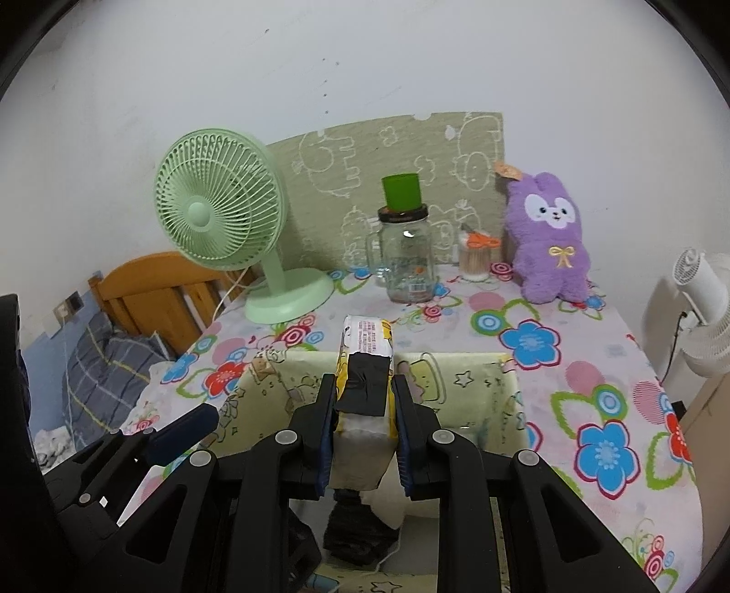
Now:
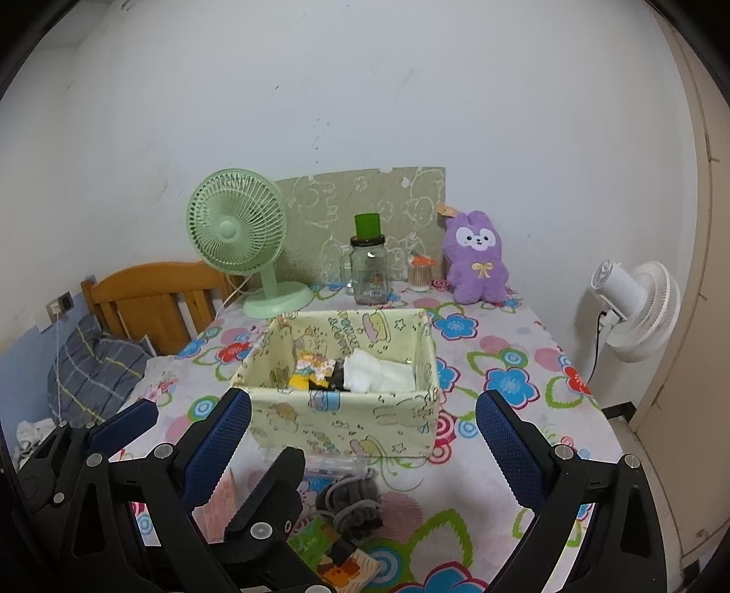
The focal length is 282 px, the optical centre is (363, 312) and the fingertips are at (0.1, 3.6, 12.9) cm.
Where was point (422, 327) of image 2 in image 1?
[501, 383]
